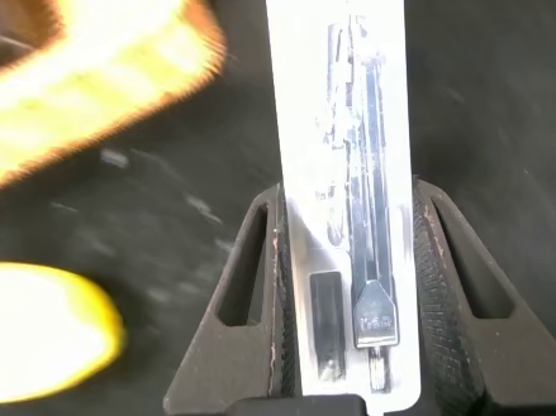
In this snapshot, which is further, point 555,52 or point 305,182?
point 555,52

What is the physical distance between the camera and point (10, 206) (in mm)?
246

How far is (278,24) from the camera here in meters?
0.11

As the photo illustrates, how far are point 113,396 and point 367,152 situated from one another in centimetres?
20.4

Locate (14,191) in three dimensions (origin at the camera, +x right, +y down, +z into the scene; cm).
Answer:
(-15.0, -0.9, 24.7)

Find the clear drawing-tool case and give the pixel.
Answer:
[345,175]

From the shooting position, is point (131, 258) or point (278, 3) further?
point (131, 258)

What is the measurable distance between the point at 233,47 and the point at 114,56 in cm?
7.8

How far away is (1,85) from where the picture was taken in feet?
0.58

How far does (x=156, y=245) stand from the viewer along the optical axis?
0.769 feet

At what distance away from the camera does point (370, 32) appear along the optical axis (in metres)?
0.10

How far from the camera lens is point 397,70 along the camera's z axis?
106 mm

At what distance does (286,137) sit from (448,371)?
2.69 inches

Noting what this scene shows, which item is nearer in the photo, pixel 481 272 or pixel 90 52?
pixel 481 272

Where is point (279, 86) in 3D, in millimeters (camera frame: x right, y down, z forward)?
(1, -32, 108)

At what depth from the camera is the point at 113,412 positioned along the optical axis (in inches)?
9.02

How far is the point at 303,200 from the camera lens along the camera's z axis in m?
0.11

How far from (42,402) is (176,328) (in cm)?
8.5
